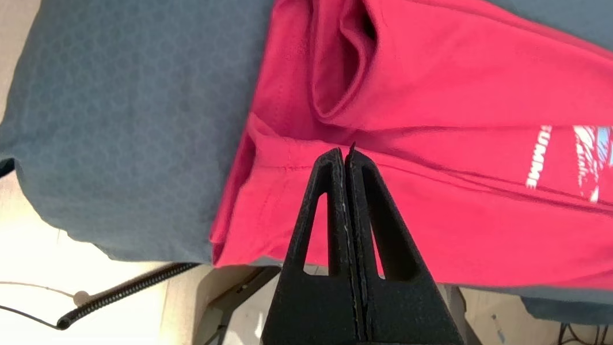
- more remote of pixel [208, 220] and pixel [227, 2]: pixel [208, 220]
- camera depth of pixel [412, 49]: 0.19 m
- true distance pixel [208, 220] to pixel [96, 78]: 0.10 m
